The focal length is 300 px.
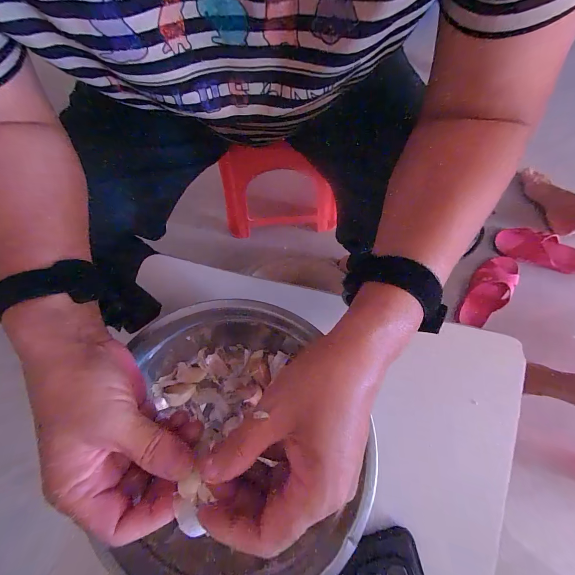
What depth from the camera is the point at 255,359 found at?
29.7 cm

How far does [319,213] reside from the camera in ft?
2.353

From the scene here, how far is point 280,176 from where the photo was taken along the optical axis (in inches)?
24.69

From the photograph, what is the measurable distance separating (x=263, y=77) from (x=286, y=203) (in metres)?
0.454

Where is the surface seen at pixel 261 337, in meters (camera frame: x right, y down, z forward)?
(-0.026, 0.051, 0.302)

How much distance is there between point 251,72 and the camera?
0.229 meters

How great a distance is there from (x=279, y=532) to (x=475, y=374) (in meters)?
0.291

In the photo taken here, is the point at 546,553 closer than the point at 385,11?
No

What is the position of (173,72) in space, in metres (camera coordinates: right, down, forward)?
(-0.085, -0.159, 0.219)

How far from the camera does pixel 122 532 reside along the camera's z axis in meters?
0.161

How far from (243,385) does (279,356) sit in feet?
0.148

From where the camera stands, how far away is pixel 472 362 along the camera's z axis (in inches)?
13.49

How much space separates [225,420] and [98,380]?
0.146m

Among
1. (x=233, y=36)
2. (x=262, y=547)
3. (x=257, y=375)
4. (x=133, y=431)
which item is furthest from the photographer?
(x=257, y=375)

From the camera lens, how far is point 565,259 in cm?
75.6

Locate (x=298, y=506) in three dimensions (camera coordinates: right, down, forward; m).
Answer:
(0.005, 0.108, 0.146)

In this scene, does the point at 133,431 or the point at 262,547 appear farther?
the point at 133,431

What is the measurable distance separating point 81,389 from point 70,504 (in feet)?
0.199

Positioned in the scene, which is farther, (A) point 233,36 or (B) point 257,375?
(B) point 257,375

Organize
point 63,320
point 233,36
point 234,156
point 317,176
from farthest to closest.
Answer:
1. point 317,176
2. point 234,156
3. point 233,36
4. point 63,320

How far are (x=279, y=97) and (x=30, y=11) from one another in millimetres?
160

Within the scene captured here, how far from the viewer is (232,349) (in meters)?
0.301

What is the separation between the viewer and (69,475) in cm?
16.4
